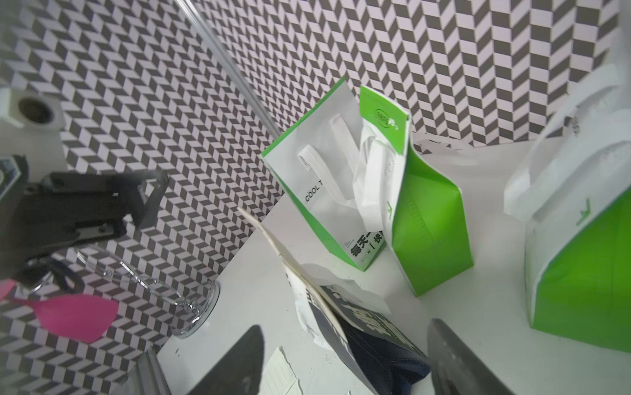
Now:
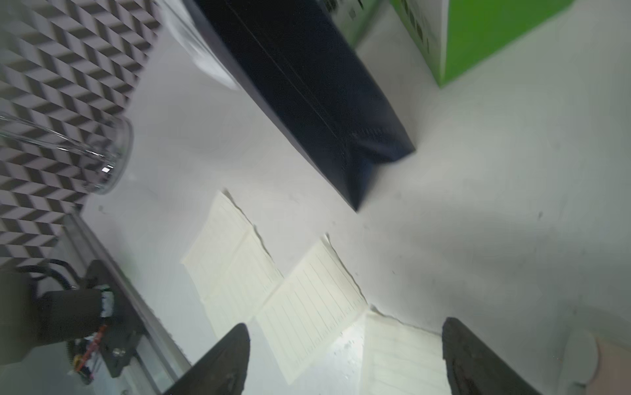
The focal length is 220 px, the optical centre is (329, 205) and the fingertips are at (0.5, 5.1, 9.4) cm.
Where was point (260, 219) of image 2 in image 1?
[303, 374]
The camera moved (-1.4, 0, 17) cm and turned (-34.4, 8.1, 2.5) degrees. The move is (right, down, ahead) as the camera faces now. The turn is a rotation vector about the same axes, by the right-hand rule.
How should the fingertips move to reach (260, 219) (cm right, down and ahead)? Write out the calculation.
Match in image 1: (303, 374)
Lens distortion: small, but non-square pixels can throw off triangulation
Depth by eye ~ 24.4 cm
Right of the camera = (x - centre x) * depth / focal length = (260 - 329) * 24.4 / 220 = -7.7 cm
Down from the camera = (y - centre y) * depth / focal length = (219 - 205) * 24.4 / 220 = 1.6 cm
From the fingertips = (right, down, depth) - fingertips = (-7.7, 1.6, 24.4) - (0.5, 5.1, 9.4) = (-8.2, -3.5, 15.0) cm
Between the fingers? no
